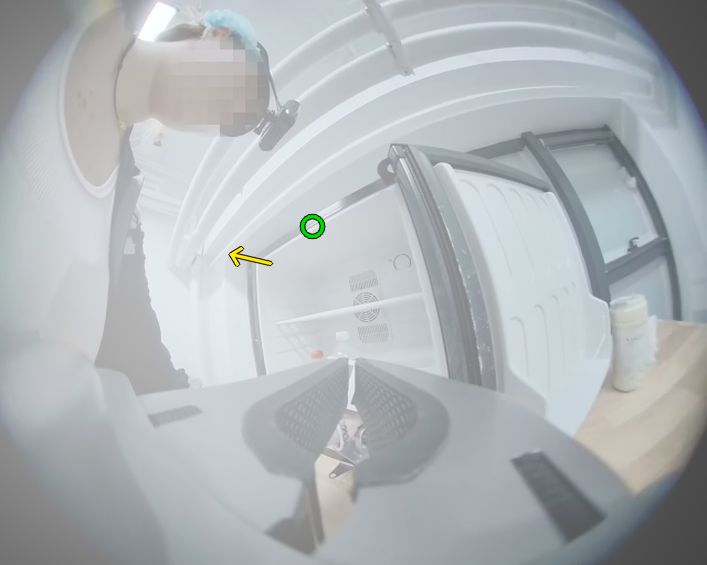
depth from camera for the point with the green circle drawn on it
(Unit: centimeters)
~29.1 centimeters
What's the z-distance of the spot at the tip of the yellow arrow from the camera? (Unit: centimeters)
~139.6 centimeters
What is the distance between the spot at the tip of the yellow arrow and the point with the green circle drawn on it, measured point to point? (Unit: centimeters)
~158.0 centimeters
